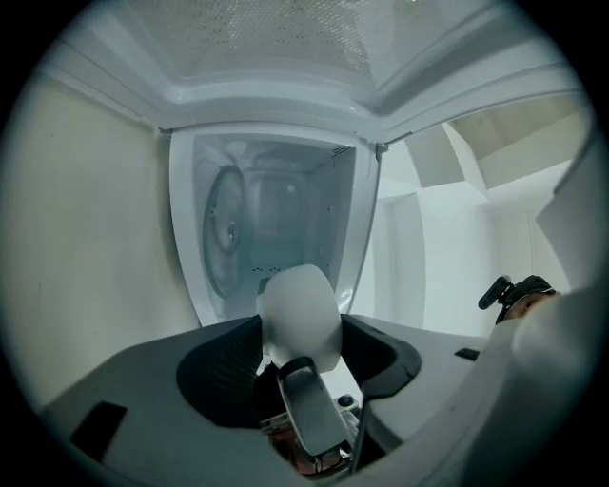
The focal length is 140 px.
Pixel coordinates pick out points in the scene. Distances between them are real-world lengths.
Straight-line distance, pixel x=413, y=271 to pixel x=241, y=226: 68.4 centimeters.
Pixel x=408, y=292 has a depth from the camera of 55.0 centimeters.
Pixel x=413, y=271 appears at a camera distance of 53.4 centimeters.
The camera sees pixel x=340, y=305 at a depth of 20.8 centimeters.
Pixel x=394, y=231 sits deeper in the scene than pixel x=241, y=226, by 31.2 centimeters.
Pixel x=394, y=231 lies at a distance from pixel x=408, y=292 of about 29.8 centimeters.
